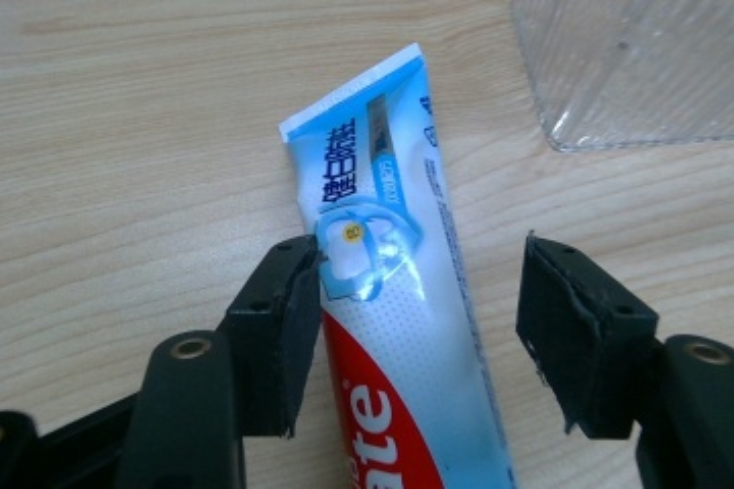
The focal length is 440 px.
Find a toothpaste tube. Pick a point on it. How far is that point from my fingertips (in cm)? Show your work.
Where the fingertips would meet: at (417, 274), depth ≈ 11.4 cm
Toothpaste tube: at (416, 404), depth ≈ 10.1 cm
Forward = object depth - fingertip depth = 10.1 - 11.4 = -1.3 cm
Right of the fingertips ≈ -0.1 cm
Down from the fingertips ≈ 2.9 cm
Distance = sqrt(forward^2 + right^2 + down^2) = sqrt((-1.3)^2 + (-0.1)^2 + 2.9^2) = 3.2 cm
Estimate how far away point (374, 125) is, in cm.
14.2
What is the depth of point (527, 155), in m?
0.165
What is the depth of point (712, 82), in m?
0.132
